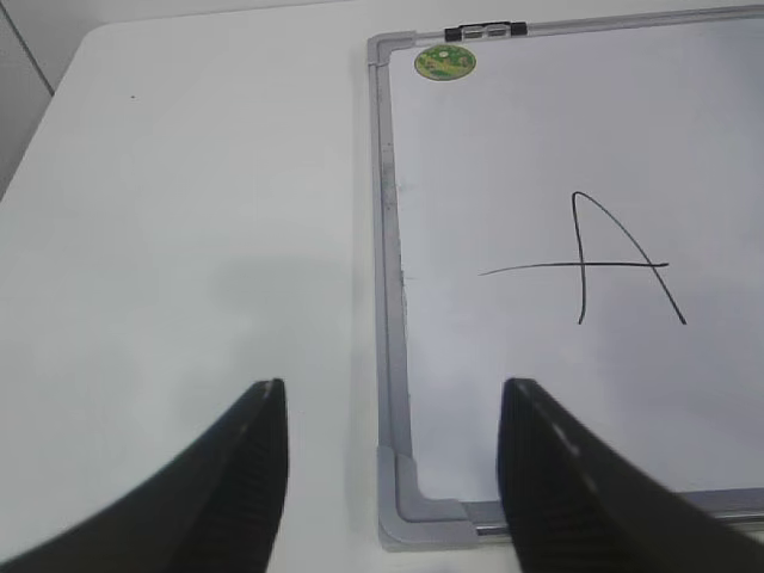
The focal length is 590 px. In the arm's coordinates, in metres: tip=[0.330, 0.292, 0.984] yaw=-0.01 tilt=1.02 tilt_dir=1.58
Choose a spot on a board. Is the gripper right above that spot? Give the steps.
Board: at (501, 370)
Where the gripper would land: below the image
Error right in the image ≈ 0.059 m
Error up in the image ≈ 0.108 m
Image right, in the arm's axes = (cos(yaw), sin(yaw)) = (cos(-0.01), sin(-0.01)) = (1.000, -0.010)
Image up, in the arm's axes = (-sin(yaw), cos(yaw)) = (0.010, 1.000)
Move = error right · image right + error up · image up = 0.059 · (1.000, -0.010) + 0.108 · (0.010, 1.000) = (0.060, 0.107) m
Target = tip + move = (0.330, 0.292) + (0.060, 0.107) = (0.390, 0.399) m
Length of the move = √(0.060² + 0.107²) = 0.123 m
Lined up (within 0.02 m)? 0.123 ≥ 0.02, so no
